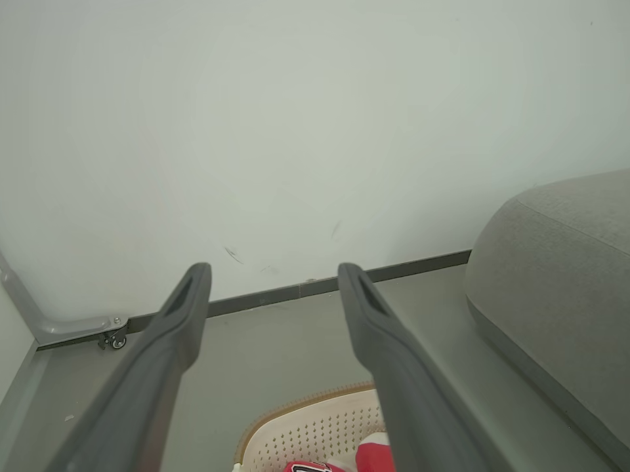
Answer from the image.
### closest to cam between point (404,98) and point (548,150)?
Point (404,98).

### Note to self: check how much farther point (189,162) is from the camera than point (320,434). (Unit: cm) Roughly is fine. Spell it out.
Nineteen centimetres.

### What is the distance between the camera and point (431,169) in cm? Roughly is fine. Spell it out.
Eighty-five centimetres.

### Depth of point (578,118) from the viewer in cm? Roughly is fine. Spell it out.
Ninety centimetres.

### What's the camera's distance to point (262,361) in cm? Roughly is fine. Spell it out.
Seventy-two centimetres.

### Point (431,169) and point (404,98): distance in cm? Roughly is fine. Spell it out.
Twenty centimetres.

